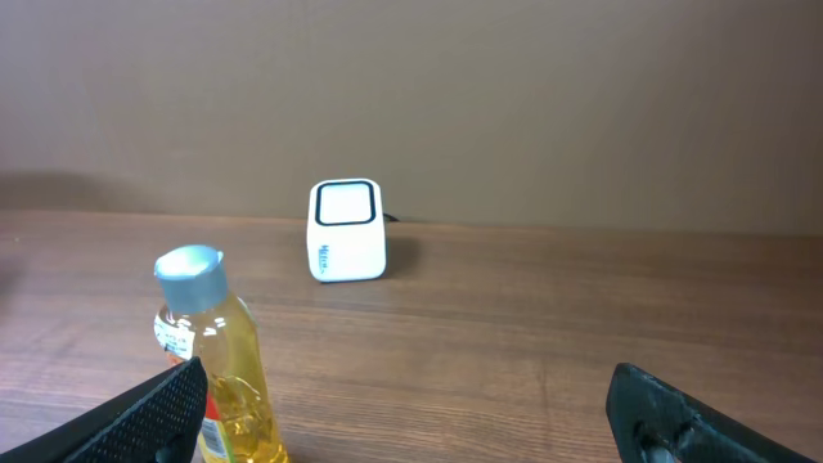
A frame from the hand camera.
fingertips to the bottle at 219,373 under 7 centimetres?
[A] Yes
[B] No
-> B
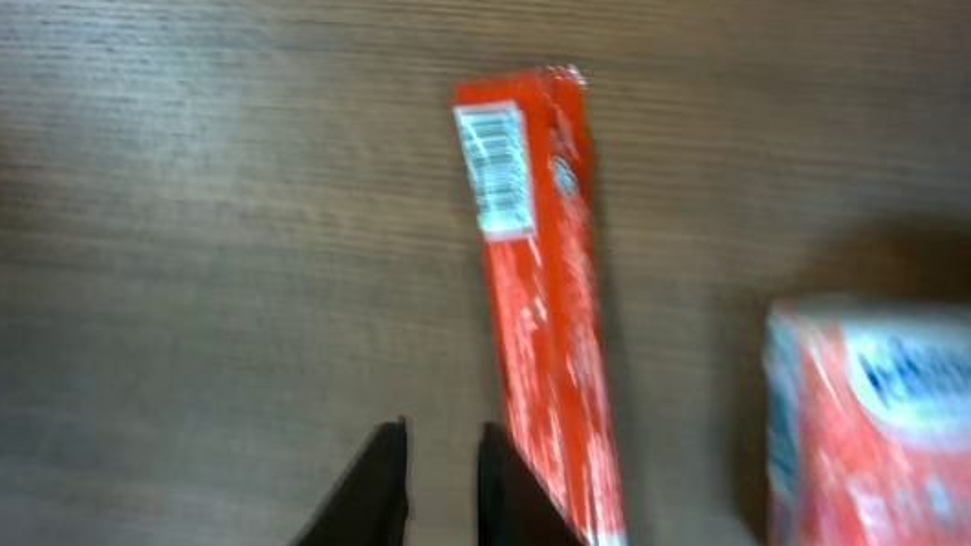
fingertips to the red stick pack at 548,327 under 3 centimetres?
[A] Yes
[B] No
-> B
